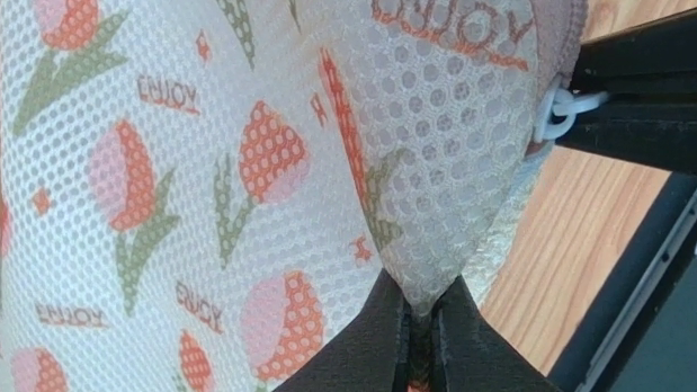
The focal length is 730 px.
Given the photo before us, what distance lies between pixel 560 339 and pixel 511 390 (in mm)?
229

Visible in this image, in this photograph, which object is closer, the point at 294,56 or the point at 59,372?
the point at 294,56

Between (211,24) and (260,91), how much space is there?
0.024 m

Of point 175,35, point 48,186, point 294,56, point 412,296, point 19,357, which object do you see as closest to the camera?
point 412,296

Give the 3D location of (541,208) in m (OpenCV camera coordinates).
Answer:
(0.073, 0.005, 0.271)

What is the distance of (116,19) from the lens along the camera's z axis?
198 mm

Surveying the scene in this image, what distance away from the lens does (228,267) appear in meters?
0.189

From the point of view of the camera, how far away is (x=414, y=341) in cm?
10.7

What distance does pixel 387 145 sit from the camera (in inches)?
4.10

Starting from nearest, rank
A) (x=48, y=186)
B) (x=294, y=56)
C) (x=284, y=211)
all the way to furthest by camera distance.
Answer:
(x=294, y=56) < (x=284, y=211) < (x=48, y=186)

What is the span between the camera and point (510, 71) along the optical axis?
0.309ft

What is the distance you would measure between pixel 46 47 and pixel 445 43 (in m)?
0.153

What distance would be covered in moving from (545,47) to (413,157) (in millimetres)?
24

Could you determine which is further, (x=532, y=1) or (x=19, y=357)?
(x=19, y=357)

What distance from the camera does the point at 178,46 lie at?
7.42 inches

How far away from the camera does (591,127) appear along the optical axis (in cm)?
10.4

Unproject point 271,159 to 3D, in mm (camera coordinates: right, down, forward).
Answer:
(-17, -8, 166)

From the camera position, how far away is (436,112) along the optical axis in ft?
0.325

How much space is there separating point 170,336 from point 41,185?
58 millimetres

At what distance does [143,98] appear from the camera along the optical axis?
0.658 ft

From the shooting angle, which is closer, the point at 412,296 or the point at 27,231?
the point at 412,296

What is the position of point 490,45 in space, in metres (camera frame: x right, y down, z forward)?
(0.019, -0.020, 0.093)
